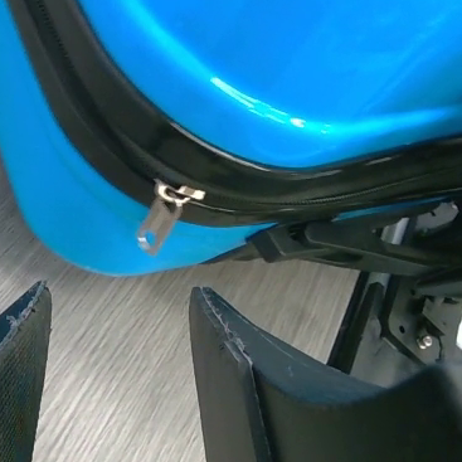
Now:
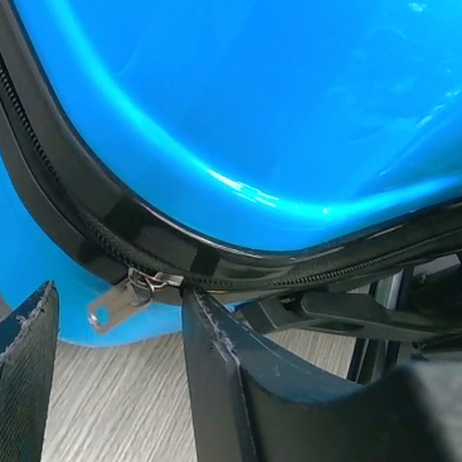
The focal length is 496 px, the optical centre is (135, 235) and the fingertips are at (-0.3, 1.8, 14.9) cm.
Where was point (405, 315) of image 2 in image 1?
[401, 247]
